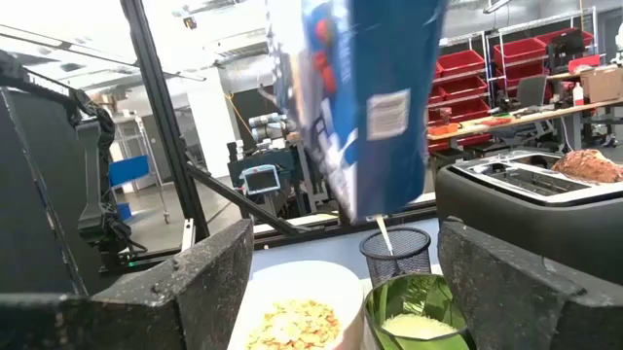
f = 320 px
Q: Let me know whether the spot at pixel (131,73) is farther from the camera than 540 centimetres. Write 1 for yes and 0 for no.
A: 0
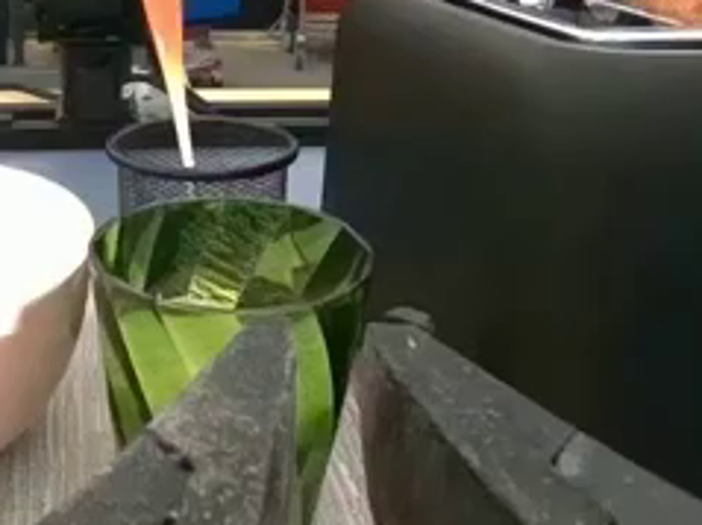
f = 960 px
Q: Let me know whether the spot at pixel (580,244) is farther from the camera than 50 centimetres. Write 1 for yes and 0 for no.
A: 0
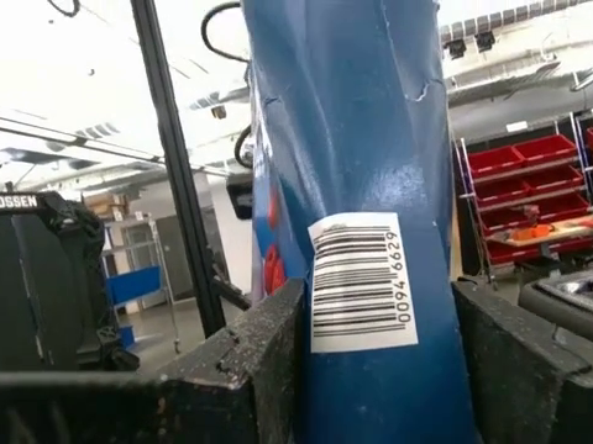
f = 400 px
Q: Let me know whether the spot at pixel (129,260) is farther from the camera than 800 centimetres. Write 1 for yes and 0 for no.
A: 0
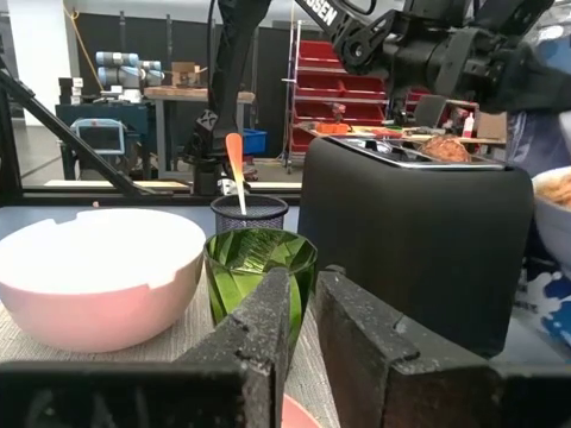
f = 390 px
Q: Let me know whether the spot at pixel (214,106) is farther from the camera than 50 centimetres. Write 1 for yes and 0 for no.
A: 1
